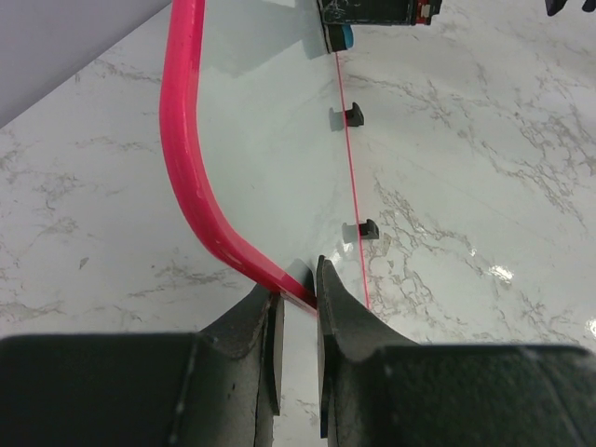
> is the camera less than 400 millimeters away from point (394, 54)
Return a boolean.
False
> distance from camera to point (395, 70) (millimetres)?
492 millimeters
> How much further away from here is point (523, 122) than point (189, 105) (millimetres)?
415 millimeters
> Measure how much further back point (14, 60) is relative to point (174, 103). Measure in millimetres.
305 millimeters
